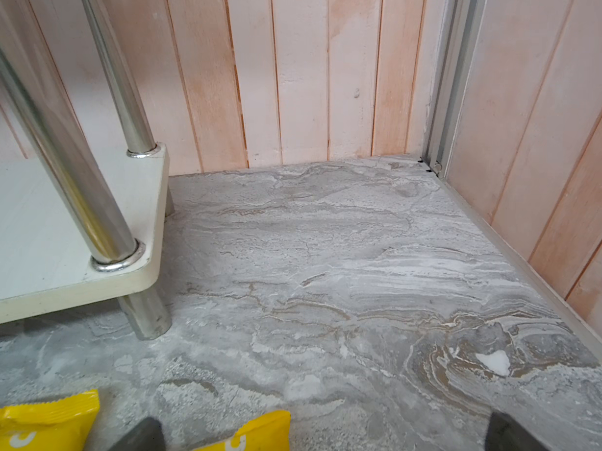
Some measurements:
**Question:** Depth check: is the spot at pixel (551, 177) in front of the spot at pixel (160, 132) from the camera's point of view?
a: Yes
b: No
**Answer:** a

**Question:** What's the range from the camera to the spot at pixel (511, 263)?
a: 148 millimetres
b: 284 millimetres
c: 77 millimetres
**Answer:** b

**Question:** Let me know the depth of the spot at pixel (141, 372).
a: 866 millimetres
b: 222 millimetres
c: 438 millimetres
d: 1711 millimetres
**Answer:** b

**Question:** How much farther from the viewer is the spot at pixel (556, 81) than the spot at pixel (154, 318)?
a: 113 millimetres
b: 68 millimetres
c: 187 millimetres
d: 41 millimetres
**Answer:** b

